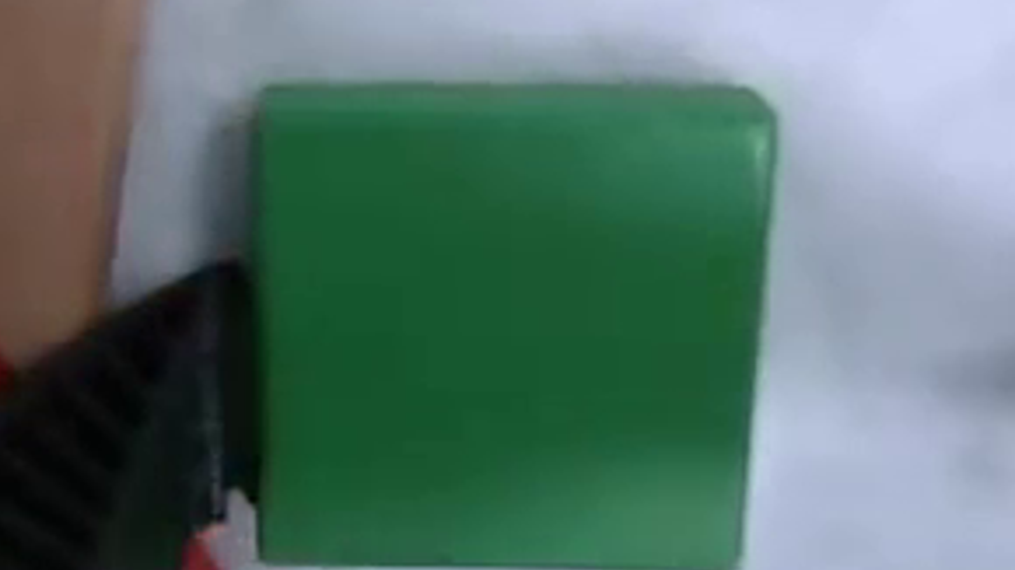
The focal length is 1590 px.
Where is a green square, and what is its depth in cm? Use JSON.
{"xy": [502, 323], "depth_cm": 10.5}
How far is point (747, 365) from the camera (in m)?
0.104
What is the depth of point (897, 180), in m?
0.111
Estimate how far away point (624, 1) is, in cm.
10.9
